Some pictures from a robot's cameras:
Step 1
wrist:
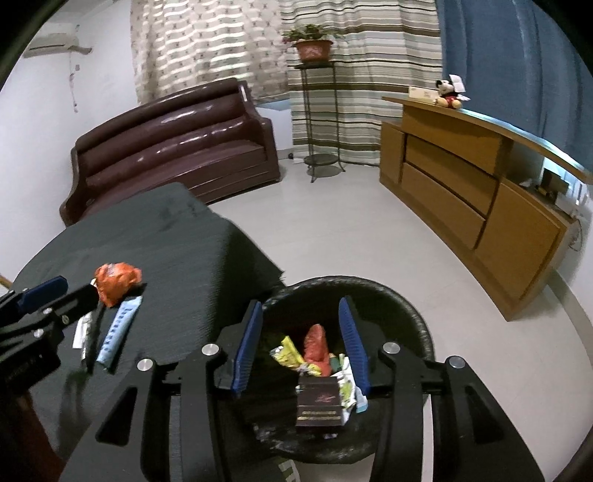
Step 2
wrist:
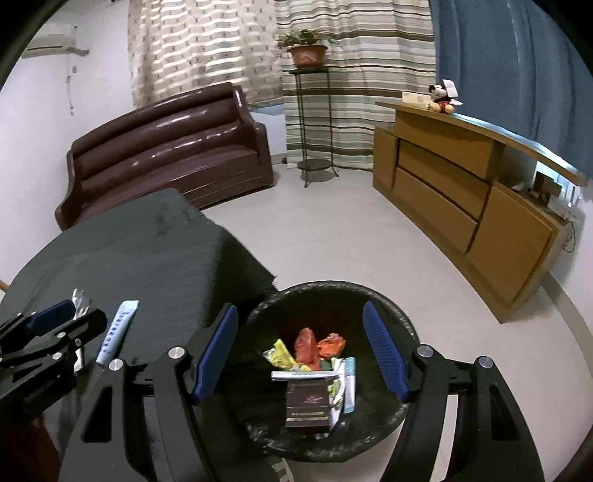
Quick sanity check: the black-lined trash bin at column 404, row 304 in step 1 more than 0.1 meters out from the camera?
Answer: Yep.
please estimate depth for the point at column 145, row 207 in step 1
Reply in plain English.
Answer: Depth: 0.414 meters.
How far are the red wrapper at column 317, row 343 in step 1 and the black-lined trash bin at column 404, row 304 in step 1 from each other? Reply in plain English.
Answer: Close to 0.144 meters.
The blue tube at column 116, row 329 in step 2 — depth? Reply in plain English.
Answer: Roughly 0.151 meters from the viewpoint.
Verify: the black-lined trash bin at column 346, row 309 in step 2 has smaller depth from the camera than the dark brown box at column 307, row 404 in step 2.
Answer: Nope.
